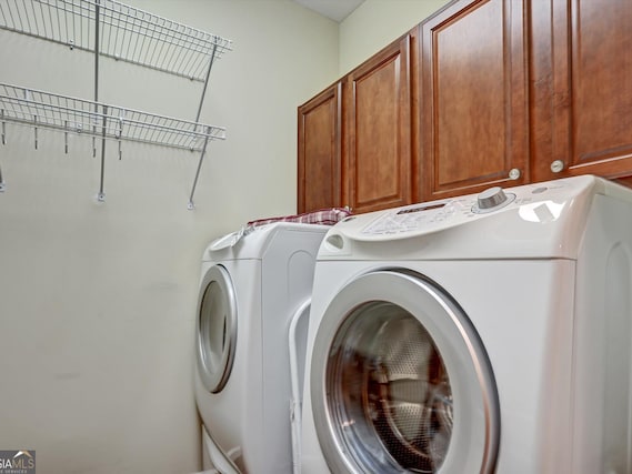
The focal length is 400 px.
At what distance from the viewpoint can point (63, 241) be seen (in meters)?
1.69

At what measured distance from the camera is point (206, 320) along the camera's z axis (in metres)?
1.86

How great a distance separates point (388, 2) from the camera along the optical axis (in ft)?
7.22

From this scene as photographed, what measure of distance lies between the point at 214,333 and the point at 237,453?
535mm

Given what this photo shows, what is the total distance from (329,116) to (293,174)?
0.43m

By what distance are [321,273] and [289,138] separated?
1.35 metres

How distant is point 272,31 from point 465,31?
1312 mm

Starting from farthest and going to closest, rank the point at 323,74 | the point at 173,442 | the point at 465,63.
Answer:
the point at 323,74 > the point at 173,442 > the point at 465,63

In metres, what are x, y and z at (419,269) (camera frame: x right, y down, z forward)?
(0.22, 0.07, 0.86)

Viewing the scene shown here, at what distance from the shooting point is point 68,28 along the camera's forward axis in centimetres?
173

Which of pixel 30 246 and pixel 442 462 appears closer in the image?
pixel 442 462

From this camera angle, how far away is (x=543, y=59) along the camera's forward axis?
1116 millimetres

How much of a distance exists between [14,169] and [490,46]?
183 centimetres

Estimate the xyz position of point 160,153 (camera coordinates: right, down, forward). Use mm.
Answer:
(-754, -404, 1932)

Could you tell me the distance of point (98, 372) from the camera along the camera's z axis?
174 cm

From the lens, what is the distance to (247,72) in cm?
219

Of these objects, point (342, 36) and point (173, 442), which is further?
point (342, 36)

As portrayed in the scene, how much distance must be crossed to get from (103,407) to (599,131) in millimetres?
2070

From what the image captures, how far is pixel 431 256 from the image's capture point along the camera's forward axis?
2.76 feet

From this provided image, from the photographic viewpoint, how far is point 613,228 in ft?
2.42

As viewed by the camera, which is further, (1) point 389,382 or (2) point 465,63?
(2) point 465,63

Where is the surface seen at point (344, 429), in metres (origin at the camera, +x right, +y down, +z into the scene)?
(0.07, 0.50, 1.03)

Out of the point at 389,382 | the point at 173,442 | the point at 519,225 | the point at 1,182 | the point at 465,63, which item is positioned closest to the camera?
the point at 519,225
